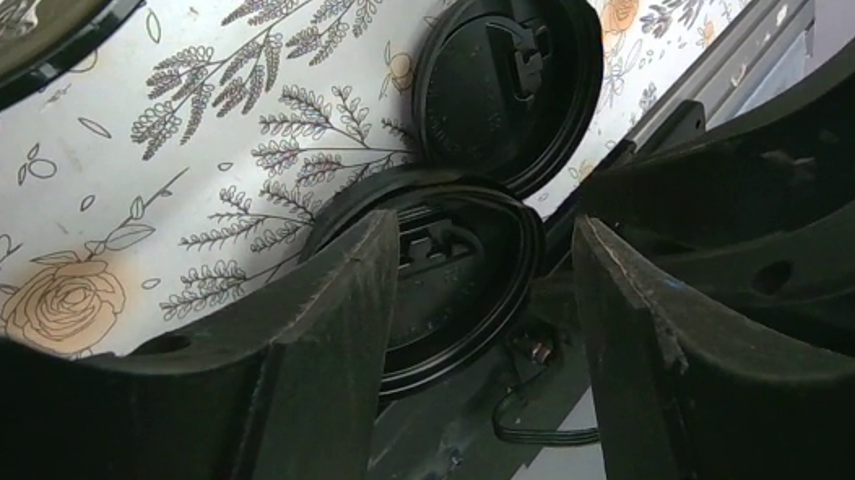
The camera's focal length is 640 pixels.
The fingertips would draw even with the lid located at (512,61) after a forward move of one hundred six millimetres.
The left/right gap between the gripper fingers and the lid located at (512,61) measures nine millimetres to the right.
